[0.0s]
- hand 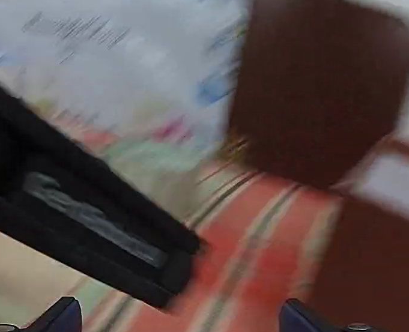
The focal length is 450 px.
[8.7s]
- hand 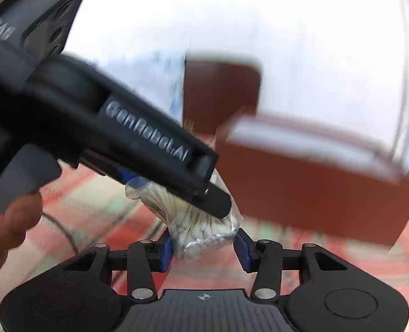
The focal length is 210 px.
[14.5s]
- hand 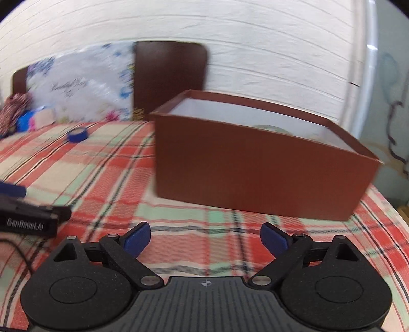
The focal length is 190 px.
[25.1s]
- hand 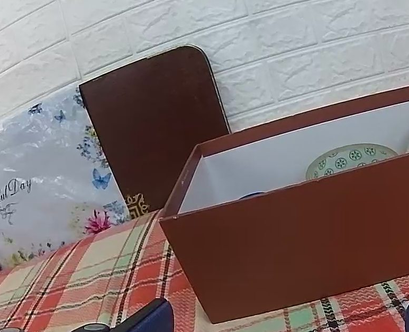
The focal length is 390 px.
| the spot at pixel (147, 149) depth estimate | 64.5cm. |
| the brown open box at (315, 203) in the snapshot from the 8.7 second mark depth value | 21.3cm. |
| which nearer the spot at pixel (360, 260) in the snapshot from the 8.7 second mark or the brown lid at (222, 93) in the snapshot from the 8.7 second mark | The spot at pixel (360, 260) in the snapshot from the 8.7 second mark. |
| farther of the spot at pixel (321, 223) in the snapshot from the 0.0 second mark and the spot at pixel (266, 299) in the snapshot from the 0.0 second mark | The spot at pixel (321, 223) in the snapshot from the 0.0 second mark. |
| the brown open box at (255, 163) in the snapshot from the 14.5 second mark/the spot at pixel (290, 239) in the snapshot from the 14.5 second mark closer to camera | The spot at pixel (290, 239) in the snapshot from the 14.5 second mark. |
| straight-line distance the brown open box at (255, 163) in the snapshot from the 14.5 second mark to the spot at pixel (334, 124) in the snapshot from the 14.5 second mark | 23.5cm. |
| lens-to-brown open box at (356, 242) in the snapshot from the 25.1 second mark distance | 26.9cm. |
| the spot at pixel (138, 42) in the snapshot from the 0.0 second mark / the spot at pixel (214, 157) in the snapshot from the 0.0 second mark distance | 18.0cm. |
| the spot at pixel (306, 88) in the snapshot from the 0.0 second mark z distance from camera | 51.2cm. |
